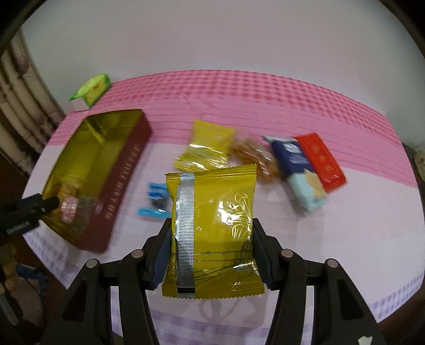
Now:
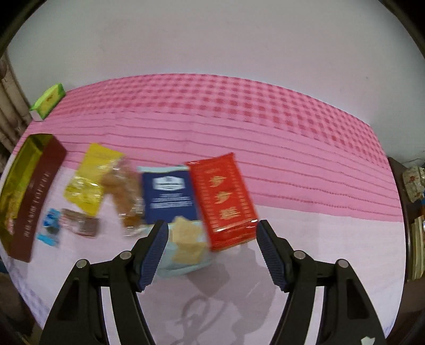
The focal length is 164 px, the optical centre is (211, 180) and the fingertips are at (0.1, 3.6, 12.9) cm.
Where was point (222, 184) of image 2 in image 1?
[319, 151]
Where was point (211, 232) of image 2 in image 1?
[321, 180]
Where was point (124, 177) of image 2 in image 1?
[254, 143]
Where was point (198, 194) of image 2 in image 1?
[308, 156]
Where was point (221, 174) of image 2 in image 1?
[316, 145]
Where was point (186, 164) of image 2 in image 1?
[293, 137]
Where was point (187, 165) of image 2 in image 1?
[294, 138]
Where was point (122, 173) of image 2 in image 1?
[249, 140]
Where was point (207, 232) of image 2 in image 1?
[320, 180]
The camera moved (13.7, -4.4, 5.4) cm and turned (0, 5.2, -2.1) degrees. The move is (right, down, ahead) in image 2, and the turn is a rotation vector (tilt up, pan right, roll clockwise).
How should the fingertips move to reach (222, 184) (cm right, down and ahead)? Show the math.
In image 1: (319, 151)
Lens distortion: too large to triangulate
Depth ≈ 17.3 cm
Right of the camera = (x - centre x) * depth / focal length = (222 - 211) * 17.3 / 164 = 1.2 cm
Down from the camera = (y - centre y) * depth / focal length = (184 - 180) * 17.3 / 164 = 0.4 cm
From the fingertips = (right, down, depth) - fingertips = (1.2, 0.4, 17.3) - (0.1, 3.6, 12.9) = (1.1, -3.2, 4.4) cm
Between the fingers? no
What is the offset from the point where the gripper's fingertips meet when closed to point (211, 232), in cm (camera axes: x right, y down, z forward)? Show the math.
In image 1: (321, 180)
Lens distortion: too large to triangulate
Depth ≈ 14.7 cm
Right of the camera ≈ -0.1 cm
Down from the camera ≈ 4.8 cm
From the fingertips = (right, down, depth) - fingertips = (-0.1, 4.8, 14.7) - (0.1, 3.6, 12.9) = (-0.2, 1.2, 1.8) cm
Between the fingers? maybe
